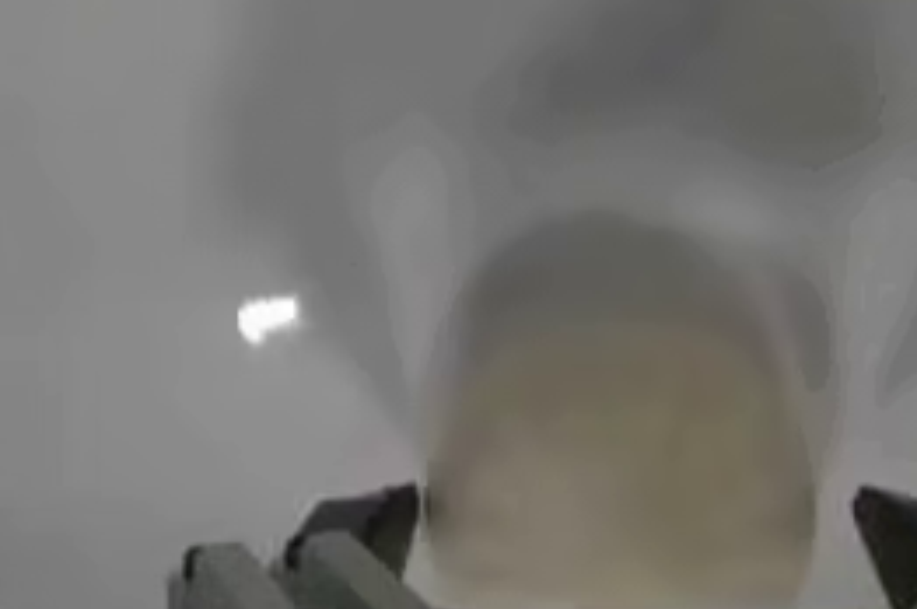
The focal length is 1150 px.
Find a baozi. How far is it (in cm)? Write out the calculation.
Pixel: (617, 411)
Edges: (432, 467), (810, 467)
Span in pixels = 810 - 432 = 378 px
True span ≈ 8.3 cm
Distance from the camera = focal length × true span / span in pixels = 1150 × 8.3 / 378 = 25.3 cm
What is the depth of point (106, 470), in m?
0.232
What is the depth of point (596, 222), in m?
0.243
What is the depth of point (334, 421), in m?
0.242
